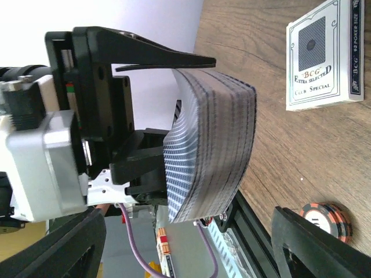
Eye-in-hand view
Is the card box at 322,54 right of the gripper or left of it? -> Right.
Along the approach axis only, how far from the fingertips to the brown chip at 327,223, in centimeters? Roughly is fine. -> Looks like 7 centimeters.
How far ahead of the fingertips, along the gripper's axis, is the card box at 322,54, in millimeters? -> Approx. 136 millimeters.
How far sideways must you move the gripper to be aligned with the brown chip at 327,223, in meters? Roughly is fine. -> 0.12 meters right or so.
